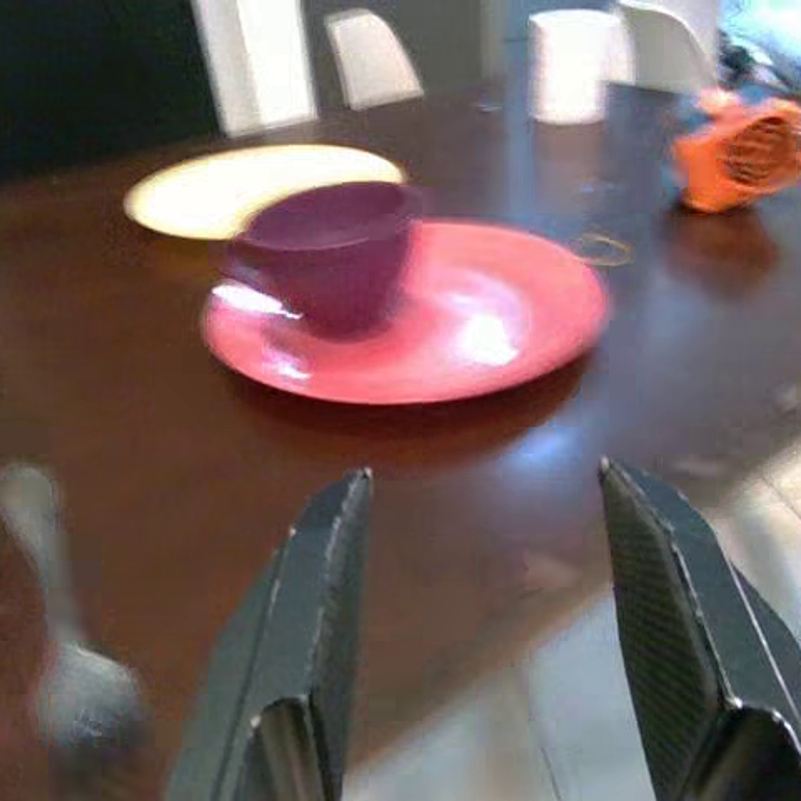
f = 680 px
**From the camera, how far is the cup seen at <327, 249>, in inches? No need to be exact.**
The depth is 13 in.

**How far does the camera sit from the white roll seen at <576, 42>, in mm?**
I'd say 682 mm.

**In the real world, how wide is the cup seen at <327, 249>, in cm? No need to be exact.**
I'd put it at 9 cm.

